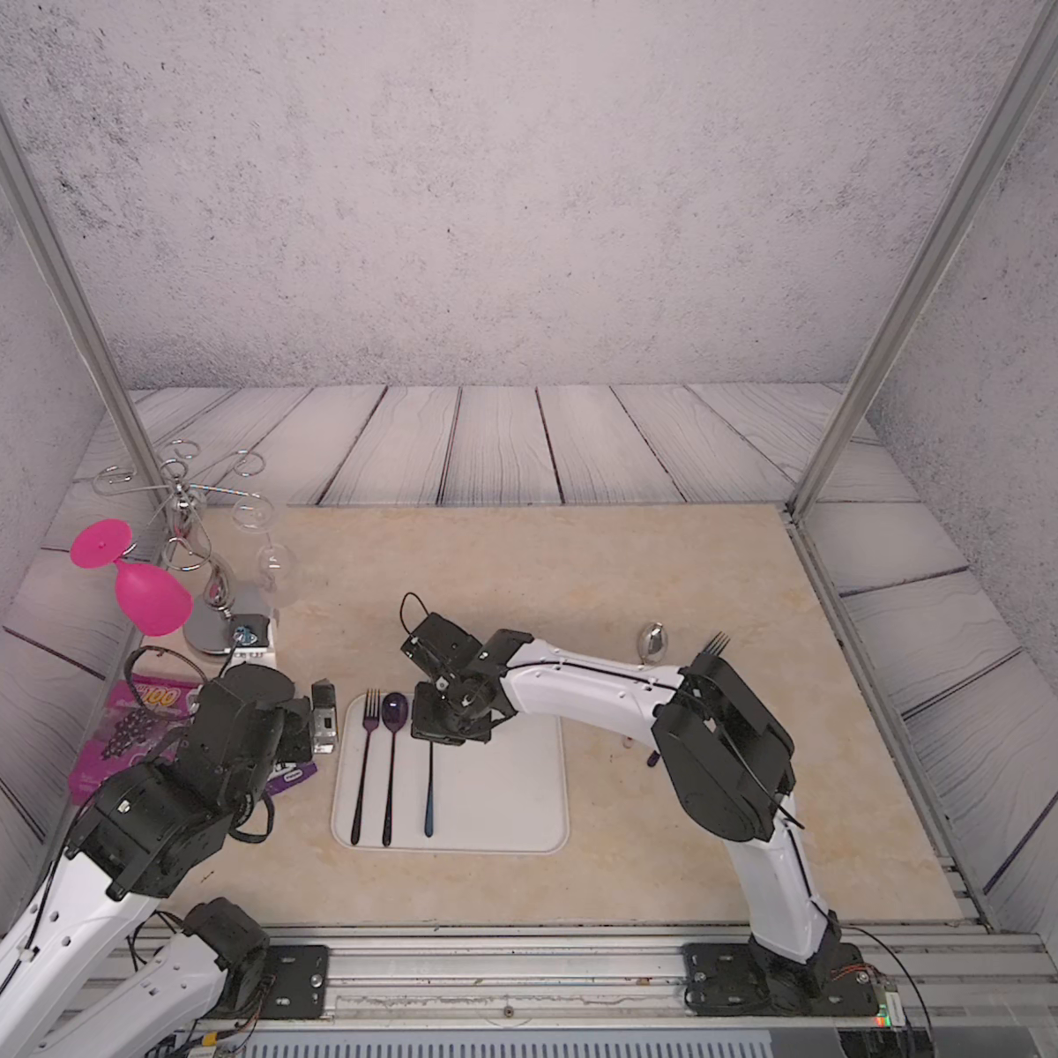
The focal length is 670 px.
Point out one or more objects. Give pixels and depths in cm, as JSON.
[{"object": "clear wine glass", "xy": [281, 577], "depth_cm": 95.7}, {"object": "chrome glass holder stand", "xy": [191, 508], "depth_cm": 83.7}, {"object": "aluminium front rail", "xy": [938, 985], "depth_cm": 75.6}, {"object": "pink plastic wine glass", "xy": [153, 599], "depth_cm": 87.8}]
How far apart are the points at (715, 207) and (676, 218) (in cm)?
5.0
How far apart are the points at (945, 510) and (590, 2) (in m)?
0.78
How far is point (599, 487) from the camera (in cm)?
124.2
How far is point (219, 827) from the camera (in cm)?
48.7
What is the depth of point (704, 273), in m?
0.94
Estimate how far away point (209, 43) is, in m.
0.74
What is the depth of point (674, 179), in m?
0.85
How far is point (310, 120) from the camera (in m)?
0.80
